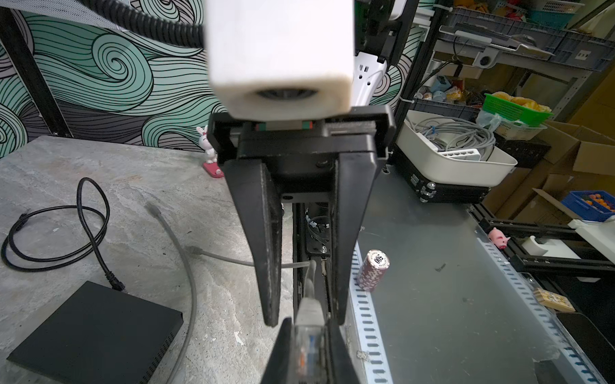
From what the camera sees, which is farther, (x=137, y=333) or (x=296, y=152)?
(x=137, y=333)

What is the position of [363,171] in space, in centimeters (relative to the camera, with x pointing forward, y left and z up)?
(11.5, -2.8, 1.0)

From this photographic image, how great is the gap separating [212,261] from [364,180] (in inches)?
15.74

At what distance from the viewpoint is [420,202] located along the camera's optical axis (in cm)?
66.9

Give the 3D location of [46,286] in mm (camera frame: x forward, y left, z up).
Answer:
(353, 413, -140)

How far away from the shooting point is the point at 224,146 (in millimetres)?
131

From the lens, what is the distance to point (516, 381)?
35.4 cm

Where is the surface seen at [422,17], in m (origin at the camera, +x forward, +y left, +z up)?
(0.573, -0.282, 0.400)

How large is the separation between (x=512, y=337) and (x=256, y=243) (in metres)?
0.541

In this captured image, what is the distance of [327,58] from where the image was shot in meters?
0.049

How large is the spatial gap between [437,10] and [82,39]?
0.886 meters

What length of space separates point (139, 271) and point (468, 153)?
752mm

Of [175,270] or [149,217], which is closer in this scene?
[175,270]

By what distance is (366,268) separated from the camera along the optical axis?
0.404m

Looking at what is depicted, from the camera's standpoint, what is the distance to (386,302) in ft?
1.377

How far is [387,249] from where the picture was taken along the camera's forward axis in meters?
0.516

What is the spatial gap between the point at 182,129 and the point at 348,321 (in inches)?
27.59

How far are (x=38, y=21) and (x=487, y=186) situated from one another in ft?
3.990

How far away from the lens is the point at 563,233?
0.638 meters

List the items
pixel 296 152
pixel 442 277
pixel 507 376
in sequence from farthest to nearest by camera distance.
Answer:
1. pixel 442 277
2. pixel 507 376
3. pixel 296 152

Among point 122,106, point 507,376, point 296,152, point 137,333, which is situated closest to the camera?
point 296,152

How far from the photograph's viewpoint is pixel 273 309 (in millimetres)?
114
